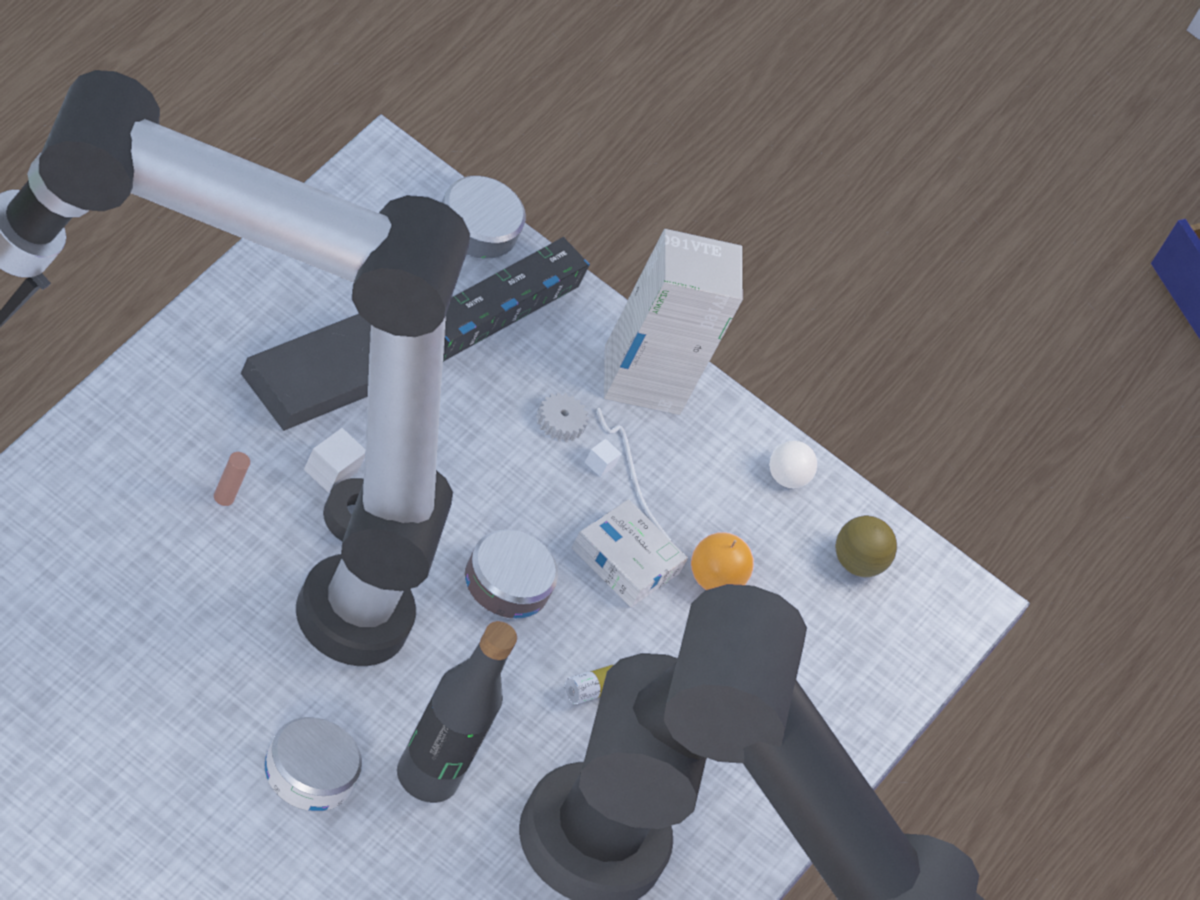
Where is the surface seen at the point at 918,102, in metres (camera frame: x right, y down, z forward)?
(0.404, -0.441, 6.399)

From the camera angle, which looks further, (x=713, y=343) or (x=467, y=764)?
(x=713, y=343)

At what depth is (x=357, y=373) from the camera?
4.869 m

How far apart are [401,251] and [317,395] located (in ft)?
1.819

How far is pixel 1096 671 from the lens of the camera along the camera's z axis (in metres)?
5.923

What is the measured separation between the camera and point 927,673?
4.905 m

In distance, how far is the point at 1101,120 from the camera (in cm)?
648.4

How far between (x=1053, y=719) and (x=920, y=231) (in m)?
0.723

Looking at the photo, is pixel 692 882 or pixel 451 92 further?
pixel 451 92

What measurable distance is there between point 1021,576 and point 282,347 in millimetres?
1398

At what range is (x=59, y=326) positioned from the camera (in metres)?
5.745

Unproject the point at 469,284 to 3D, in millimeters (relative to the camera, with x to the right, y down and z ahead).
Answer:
(-130, -165, 5020)

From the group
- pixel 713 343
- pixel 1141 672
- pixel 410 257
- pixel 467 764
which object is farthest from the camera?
pixel 1141 672

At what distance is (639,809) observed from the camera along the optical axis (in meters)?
4.506

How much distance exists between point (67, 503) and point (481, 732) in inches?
18.37

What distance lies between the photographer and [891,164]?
6.317 meters

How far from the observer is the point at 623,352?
4.945 m
